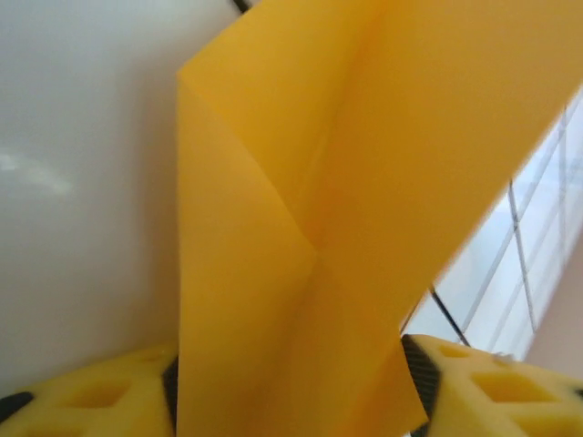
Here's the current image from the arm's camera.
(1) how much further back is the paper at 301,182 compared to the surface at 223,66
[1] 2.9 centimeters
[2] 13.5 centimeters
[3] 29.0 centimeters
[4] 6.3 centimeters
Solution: 1
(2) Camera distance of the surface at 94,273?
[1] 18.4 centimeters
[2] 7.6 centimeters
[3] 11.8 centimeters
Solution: 2
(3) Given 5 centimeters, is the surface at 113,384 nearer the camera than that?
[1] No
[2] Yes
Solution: 1
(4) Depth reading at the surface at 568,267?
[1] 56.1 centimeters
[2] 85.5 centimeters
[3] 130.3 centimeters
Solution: 1
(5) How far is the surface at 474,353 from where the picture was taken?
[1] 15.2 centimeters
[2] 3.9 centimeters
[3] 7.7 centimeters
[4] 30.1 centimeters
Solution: 3
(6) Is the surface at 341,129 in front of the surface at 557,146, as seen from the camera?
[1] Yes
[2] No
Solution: 1
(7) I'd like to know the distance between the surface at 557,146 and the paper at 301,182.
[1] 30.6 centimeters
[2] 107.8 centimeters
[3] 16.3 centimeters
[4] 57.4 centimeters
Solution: 1
